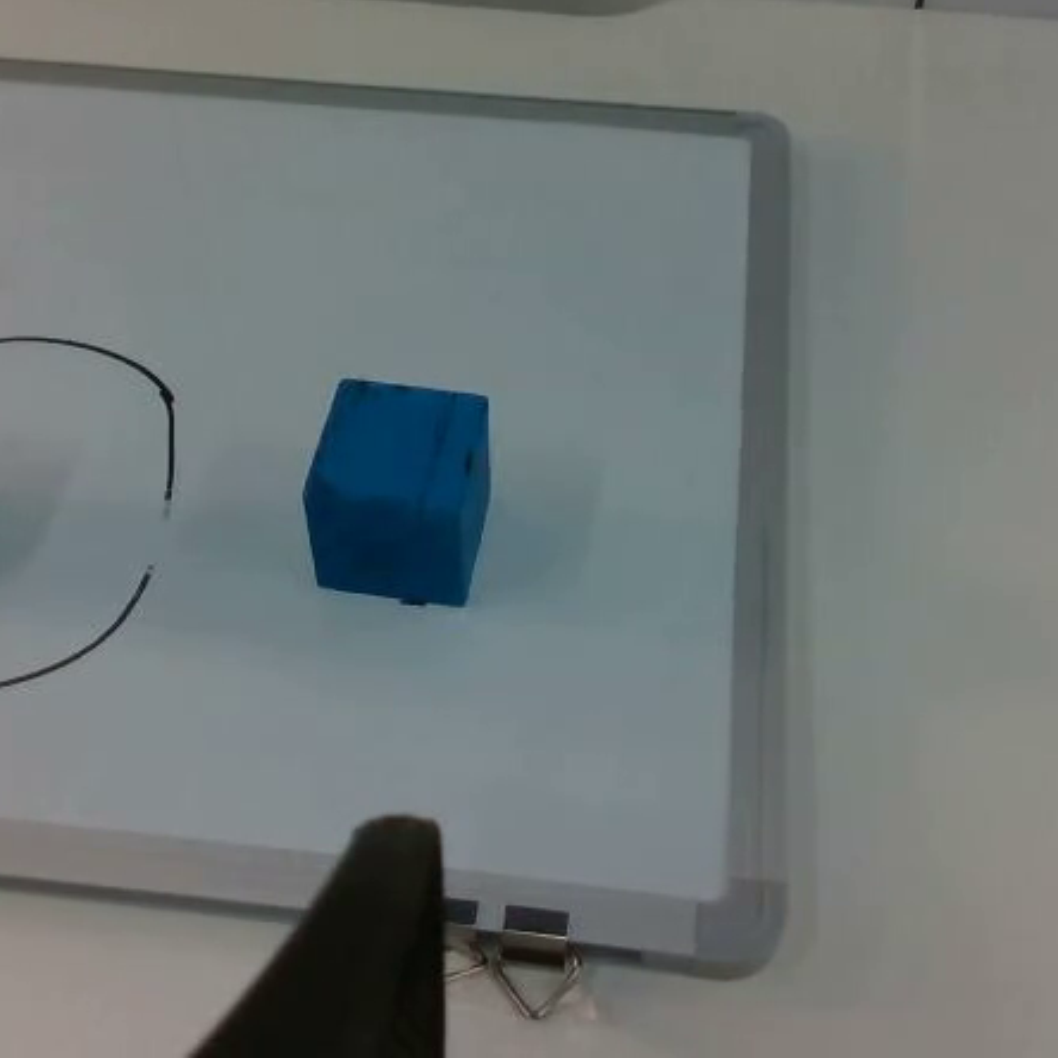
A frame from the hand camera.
Q1. Before I do anything, I need to know how wide the blue cube is. Report lengths in millimetres. Roughly is fine. Leave out the unit.
A1. 59

Q2. Please report the distance between the lens and the metal clip. Report lengths in millimetres. Roughly is fine. Leave out the unit.
A2. 395

Q3. Depth estimate for the blue cube, please. Report lengths in millimetres. Roughly is fine. Leave out the unit.
A3. 432

